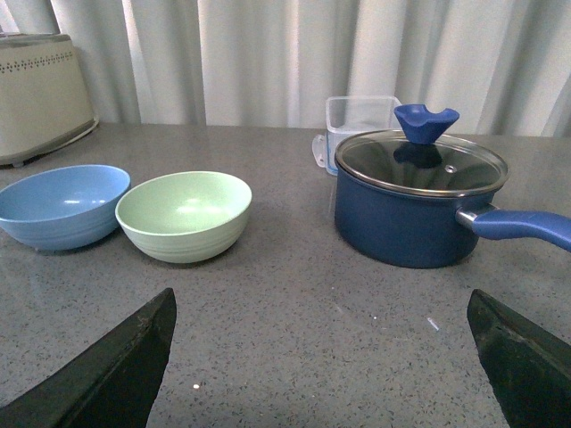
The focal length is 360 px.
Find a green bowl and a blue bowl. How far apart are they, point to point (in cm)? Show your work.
Green bowl: at (183, 218), depth: about 42.2 cm
Blue bowl: at (60, 209), depth: about 43.0 cm
Gap in the image plane: about 15.4 cm
Depth gap = 43.0 - 42.2 = 0.8 cm
Straight-line distance = sqrt(gap in the image plane^2 + depth gap^2) = sqrt(15.4^2 + 0.8^2) = 15.4 cm
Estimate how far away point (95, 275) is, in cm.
35.0
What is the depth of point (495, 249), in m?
0.387
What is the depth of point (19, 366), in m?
0.261
